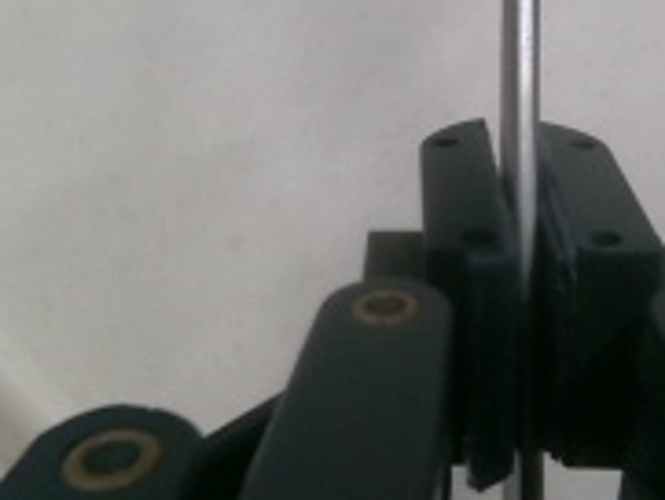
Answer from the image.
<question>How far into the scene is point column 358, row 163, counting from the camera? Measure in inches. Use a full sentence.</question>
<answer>Point column 358, row 163 sits 5.6 inches from the camera.</answer>
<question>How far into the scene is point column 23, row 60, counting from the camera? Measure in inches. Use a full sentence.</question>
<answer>Point column 23, row 60 sits 5.5 inches from the camera.</answer>
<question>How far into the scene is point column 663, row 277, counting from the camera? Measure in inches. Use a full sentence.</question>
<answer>Point column 663, row 277 sits 3.2 inches from the camera.</answer>
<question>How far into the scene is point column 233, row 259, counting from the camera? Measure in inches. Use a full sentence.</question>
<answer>Point column 233, row 259 sits 5.5 inches from the camera.</answer>
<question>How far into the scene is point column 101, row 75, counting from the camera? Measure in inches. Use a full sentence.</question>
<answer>Point column 101, row 75 sits 5.5 inches from the camera.</answer>
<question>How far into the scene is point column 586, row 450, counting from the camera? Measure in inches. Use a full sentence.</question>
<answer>Point column 586, row 450 sits 3.4 inches from the camera.</answer>
